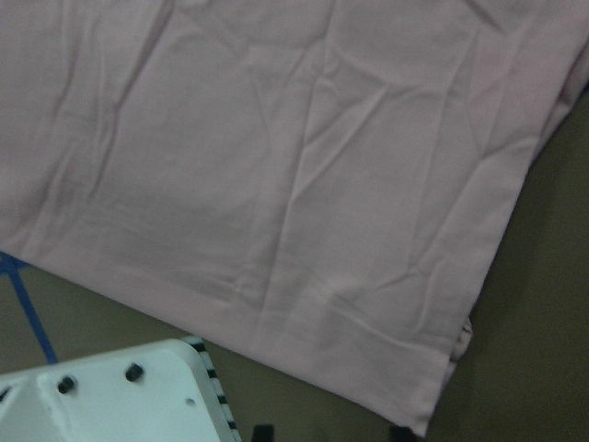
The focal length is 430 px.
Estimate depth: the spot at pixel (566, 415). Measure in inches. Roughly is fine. Close to 9 inches.
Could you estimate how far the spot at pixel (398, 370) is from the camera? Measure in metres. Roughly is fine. The spot at pixel (398, 370) sits about 0.24 metres away.
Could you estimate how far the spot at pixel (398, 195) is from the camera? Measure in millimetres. Maybe 229 millimetres.
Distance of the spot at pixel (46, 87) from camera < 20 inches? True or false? true
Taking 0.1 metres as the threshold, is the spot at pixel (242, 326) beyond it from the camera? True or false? true
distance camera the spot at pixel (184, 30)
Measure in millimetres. I'd estimate 240 millimetres.
